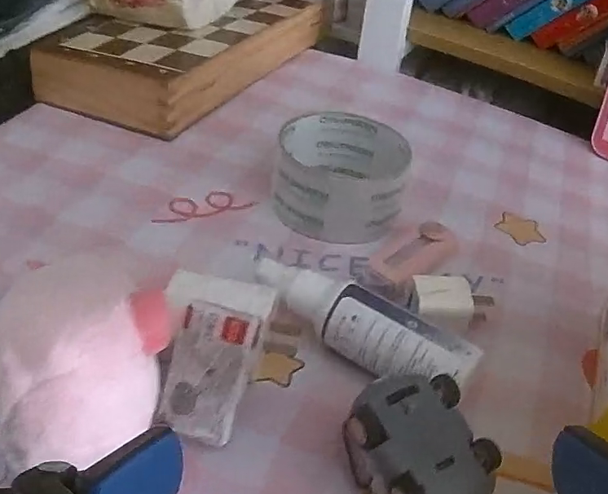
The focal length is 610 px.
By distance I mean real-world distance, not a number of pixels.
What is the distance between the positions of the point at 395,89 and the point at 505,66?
0.378 feet

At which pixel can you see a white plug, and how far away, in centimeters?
(450, 300), 29.6 centimeters

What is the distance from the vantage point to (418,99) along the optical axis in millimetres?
526

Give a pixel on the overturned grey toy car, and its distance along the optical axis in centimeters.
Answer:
(421, 451), 20.8 centimeters

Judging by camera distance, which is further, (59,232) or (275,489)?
(59,232)

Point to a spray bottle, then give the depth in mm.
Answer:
(385,333), 273 mm

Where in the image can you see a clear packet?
(213, 365)

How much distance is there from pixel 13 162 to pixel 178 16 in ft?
0.583

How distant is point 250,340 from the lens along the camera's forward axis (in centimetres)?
25.1

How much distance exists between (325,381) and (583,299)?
0.174 meters

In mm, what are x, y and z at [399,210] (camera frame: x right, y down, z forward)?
(59, -23, 376)

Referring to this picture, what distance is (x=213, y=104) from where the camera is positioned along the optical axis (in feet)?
1.542

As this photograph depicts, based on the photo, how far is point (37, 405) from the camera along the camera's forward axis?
19.7cm

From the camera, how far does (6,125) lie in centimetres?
43.7

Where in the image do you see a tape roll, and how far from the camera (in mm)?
[344, 178], 344 mm

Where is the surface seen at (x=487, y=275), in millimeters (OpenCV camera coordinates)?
(109, 16, 349)

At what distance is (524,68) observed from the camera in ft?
1.771

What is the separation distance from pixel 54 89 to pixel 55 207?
0.147 meters

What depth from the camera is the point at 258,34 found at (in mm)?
491

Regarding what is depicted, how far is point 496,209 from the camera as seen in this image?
0.405 metres

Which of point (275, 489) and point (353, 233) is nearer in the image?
point (275, 489)

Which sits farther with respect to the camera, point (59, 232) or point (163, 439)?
point (59, 232)

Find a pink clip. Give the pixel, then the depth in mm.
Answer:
(409, 251), 355 mm
